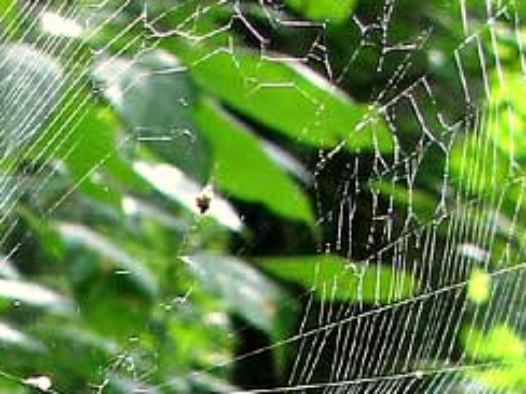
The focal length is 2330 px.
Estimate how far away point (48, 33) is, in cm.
110.9
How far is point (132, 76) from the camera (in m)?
1.140
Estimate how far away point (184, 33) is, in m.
1.170
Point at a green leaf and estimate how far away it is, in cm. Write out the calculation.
Position in the image: (289, 100)
Edge pixels: (192, 61), (393, 143)
Size in pixels = sqrt((393 - 192)**2 + (143 - 61)**2) = 217 px
Actual size ~ 10.9 cm
Depth = focal length * actual size / size in pixels = 2330 * 10.9 / 217 = 117.0 cm
